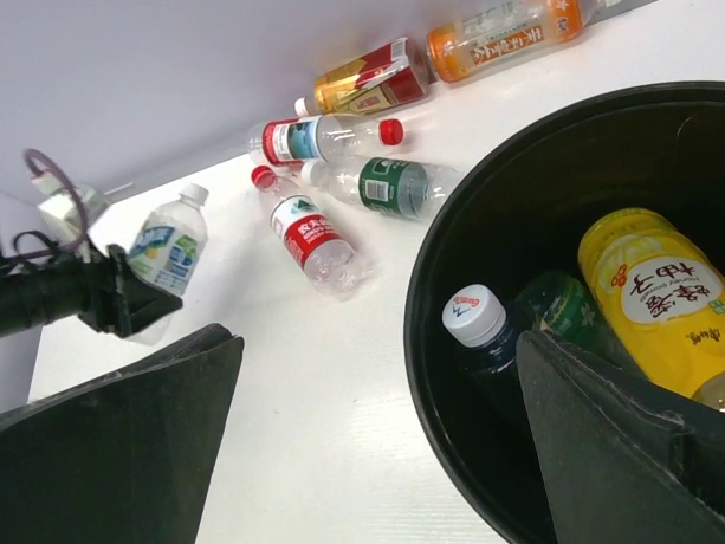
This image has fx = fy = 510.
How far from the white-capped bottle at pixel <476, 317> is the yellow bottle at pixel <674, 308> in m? Approximately 0.096 meters.
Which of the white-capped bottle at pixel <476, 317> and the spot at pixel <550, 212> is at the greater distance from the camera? The spot at pixel <550, 212>, I'd say.
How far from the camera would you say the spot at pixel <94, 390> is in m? Its depth is about 0.092 meters.
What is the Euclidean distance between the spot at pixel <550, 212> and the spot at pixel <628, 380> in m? It comes to 0.256 meters.
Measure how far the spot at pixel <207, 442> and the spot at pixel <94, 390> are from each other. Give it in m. They're about 0.041 meters apart.
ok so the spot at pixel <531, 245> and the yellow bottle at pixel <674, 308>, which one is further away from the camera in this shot The spot at pixel <531, 245> lies farther out.
